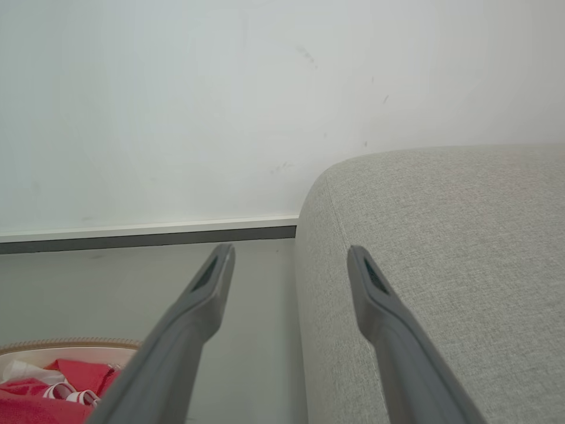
Need depth of the point at 294,88 from the camera. Reply in plain English.
Around 0.573m.

Tell me the distance from the viewpoint to the point at 170,276. Reply in plain English.
It's about 0.692m away.

Judging from the image, how far is the point at 170,276 from the point at 262,101? Reply in plain English.
About 0.451m, straight-line.

does the camera sit more than 0.3m from the point at 169,111
yes

What depth does the camera see the point at 262,101 at? Reply in plain English.
0.586m, roughly.

Is the gap between the camera and the point at 145,89 smaller than 0.39m?
no

